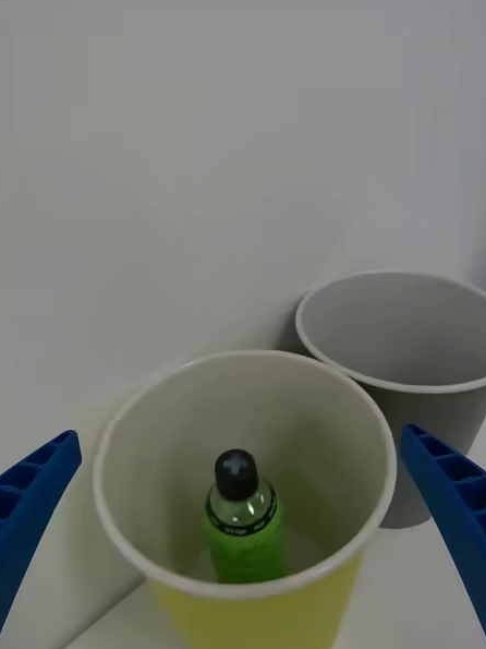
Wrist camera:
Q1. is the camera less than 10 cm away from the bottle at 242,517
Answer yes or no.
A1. No.

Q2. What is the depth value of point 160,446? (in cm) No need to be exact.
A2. 37 cm.

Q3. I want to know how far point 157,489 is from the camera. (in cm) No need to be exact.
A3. 37 cm.

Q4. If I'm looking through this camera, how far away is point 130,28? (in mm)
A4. 263 mm.

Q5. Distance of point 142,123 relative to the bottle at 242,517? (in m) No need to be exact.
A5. 0.28 m.

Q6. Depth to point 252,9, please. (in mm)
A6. 313 mm.

